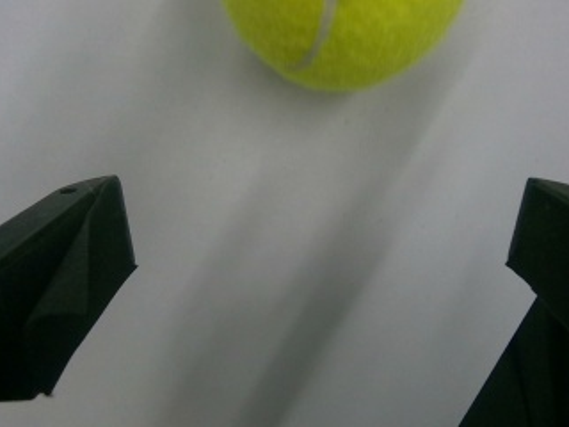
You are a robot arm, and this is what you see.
Range to the surface at (390,278) in cm? Number only. 14.3
What's the camera's distance to the surface at (539,128) in cm? Number only. 14.0
Quick one: depth of the surface at (557,353) in cm? Number only. 14.8
Check if the surface at (116,376) is closer to camera than the surface at (50,322). no
